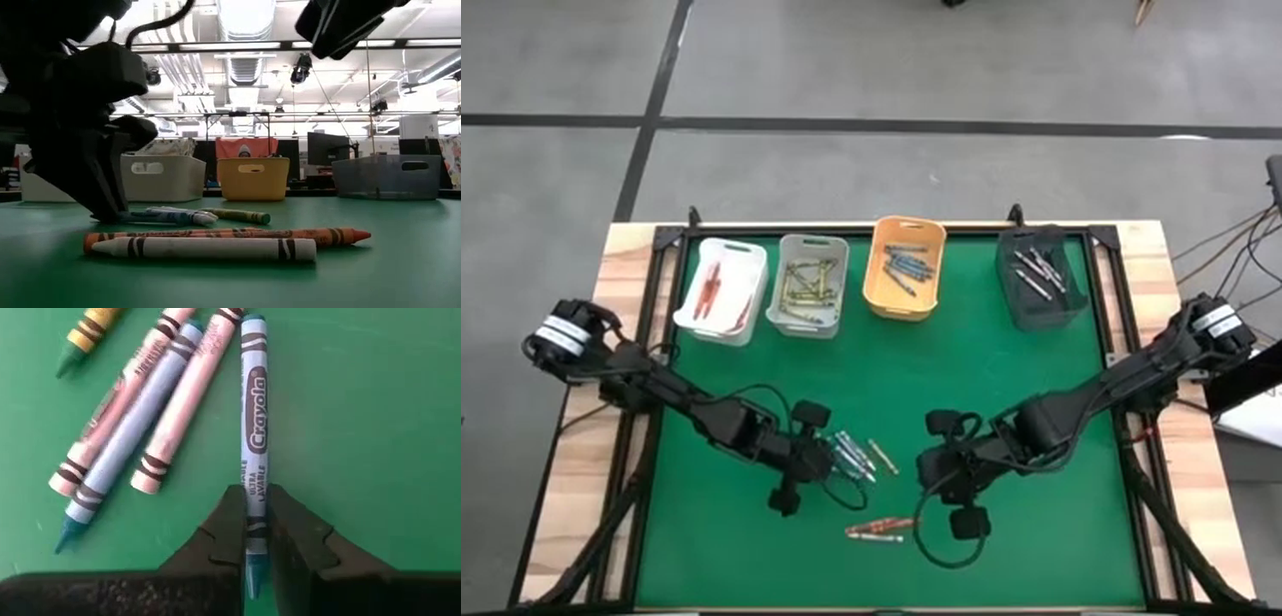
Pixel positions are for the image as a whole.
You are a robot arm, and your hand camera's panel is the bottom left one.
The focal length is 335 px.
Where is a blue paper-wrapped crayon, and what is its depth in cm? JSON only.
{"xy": [253, 410], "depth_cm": 10.5}
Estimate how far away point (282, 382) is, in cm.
11.8
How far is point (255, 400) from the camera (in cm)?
10.6
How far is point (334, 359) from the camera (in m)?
0.117
